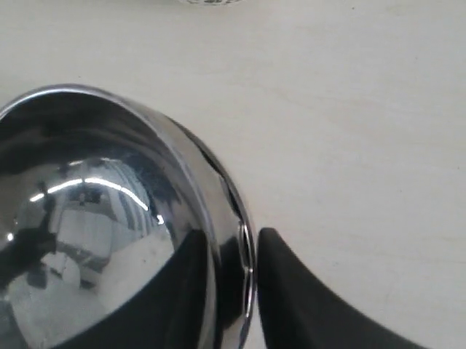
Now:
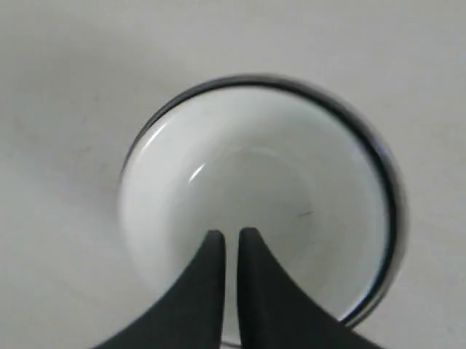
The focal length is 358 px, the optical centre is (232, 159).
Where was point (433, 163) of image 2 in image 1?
[339, 153]
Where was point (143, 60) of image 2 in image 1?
out of view
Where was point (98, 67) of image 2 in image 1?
out of view
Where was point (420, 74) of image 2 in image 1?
[304, 45]
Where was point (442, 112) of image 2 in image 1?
[337, 87]
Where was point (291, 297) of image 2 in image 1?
on the gripper
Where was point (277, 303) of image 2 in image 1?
on the gripper
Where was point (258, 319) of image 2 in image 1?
on the gripper
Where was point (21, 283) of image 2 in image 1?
out of view
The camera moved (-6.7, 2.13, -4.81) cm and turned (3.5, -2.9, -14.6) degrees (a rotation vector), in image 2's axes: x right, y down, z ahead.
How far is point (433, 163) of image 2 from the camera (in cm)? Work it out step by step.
Match in image 1: (339, 153)
Lens distortion: small
Corrected for the turn = (339, 153) rotated by (-3.5, 2.9, 14.6) degrees = (354, 205)
Parallax in x = 354 - 433 = -79 px
Pixels from centre = 354 - 232 = 122 px
Depth = (focal length * move right - pixels from centre * move ahead) / parallax = (358 * (-6.7) - 122 * (-4.81)) / (-79) = (-2398.6 - (-586.82)) / (-79) = -1811.78 / (-79) = 22.9 cm
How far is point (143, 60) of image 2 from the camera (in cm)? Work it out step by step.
Match in image 1: out of view, so can't triangulate
Depth by eye ~ 30.2 cm
